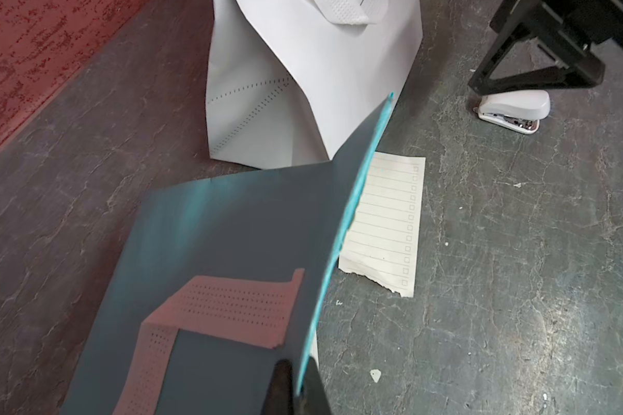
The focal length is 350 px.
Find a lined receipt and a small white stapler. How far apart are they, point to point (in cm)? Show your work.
Lined receipt: pixel (383, 235), depth ≈ 33.3 cm
Small white stapler: pixel (517, 110), depth ≈ 34.8 cm
Gap across the image ≈ 17.9 cm
Depth gap = 34.8 − 33.3 = 1.5 cm
Straight-line distance = √(gap across the image² + depth gap²) = √(17.9² + 1.5²) = 18.0 cm
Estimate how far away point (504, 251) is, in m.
0.318
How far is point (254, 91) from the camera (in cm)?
28.8
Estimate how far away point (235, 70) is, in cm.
25.6
